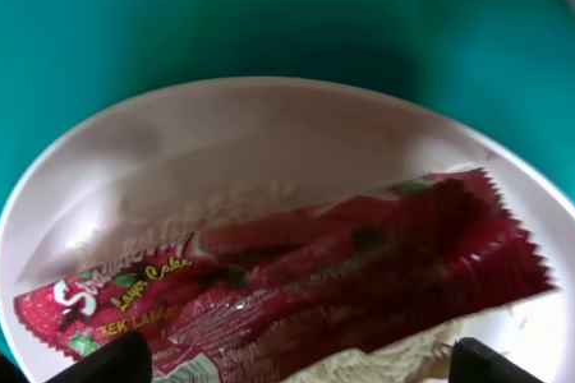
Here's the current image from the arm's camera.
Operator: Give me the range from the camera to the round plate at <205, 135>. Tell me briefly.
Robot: Maybe 10.5cm.
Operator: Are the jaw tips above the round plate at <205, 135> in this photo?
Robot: No.
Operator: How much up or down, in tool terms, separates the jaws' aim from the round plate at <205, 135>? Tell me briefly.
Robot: Offset is 4.2cm up.
